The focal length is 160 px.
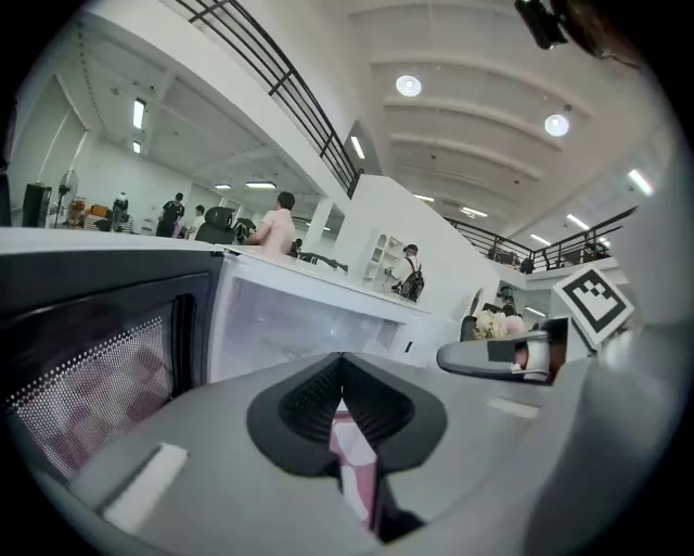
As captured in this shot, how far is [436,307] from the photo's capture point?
3083mm

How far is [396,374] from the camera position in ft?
0.252

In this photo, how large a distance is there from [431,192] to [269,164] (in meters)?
5.024

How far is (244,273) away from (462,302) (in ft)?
12.870

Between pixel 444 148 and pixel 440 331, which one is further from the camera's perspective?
pixel 444 148

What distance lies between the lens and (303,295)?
204 millimetres

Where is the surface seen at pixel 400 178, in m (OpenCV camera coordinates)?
(1.925, -3.370, 4.974)

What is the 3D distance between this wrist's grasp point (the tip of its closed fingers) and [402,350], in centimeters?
21.2

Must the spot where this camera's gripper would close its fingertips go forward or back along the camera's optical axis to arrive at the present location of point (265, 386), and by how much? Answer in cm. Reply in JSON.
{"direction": "back", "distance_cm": 4.7}

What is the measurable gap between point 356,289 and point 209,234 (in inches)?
50.19

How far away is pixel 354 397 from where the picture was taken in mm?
91

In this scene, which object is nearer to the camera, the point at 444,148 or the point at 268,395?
the point at 268,395

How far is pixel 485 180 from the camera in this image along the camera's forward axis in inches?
144.89

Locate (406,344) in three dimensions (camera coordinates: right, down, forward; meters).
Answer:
(0.113, 0.125, 0.278)

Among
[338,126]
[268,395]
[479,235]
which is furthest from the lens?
[479,235]

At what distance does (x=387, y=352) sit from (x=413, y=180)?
6.213m

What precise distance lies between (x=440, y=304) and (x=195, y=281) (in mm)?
3683

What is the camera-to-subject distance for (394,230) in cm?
321.3

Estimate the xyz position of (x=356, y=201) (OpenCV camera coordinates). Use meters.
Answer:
(0.272, -1.752, 3.603)

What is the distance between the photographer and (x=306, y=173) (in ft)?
8.174

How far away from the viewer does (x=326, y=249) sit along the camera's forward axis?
4.226 m

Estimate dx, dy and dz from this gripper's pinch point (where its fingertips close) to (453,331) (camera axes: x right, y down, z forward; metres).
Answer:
(0.201, 0.052, 0.161)

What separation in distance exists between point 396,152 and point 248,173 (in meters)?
4.268

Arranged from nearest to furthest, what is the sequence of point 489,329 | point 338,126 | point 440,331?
1. point 440,331
2. point 489,329
3. point 338,126

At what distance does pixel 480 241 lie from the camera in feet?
13.918

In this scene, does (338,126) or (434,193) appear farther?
(434,193)

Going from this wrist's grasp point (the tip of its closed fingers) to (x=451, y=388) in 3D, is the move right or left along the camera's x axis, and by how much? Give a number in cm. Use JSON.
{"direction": "right", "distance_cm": 4.1}
